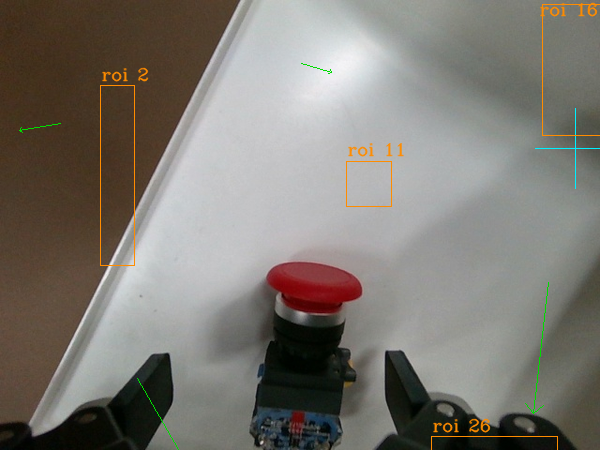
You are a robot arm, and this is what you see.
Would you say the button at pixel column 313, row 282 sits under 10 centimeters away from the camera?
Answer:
no
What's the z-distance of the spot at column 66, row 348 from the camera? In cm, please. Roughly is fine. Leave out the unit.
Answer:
18
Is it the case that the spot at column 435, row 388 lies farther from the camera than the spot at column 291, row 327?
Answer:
yes
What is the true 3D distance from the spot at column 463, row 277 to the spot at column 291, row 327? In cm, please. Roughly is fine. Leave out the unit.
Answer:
9
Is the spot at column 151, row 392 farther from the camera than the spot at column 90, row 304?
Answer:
no
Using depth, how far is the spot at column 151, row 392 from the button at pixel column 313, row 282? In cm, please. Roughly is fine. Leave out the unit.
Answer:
7
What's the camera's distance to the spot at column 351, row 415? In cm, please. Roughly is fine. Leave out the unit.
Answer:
18
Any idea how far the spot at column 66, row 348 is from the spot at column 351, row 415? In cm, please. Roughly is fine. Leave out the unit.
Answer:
15
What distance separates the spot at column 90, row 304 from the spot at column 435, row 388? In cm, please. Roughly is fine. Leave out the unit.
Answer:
18
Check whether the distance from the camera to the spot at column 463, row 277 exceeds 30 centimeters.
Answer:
no
